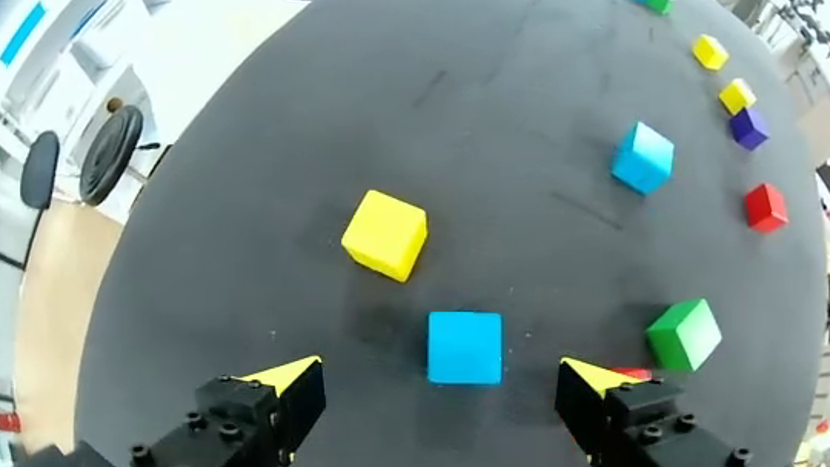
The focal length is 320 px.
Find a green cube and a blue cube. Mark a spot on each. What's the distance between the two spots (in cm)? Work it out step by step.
Green cube: at (684, 334), depth: about 12.8 cm
Blue cube: at (466, 346), depth: about 12.9 cm
Difference across the image: about 11.7 cm
Depth difference = 12.9 - 12.8 = 0.1 cm
Distance = sqrt(difference across the image^2 + depth difference^2) = sqrt(11.7^2 + 0.1^2) = 11.7 cm
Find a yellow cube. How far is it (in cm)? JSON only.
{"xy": [385, 234], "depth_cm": 14.3}
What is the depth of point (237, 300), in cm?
16.1
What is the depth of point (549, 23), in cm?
23.8
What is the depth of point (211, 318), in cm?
15.7
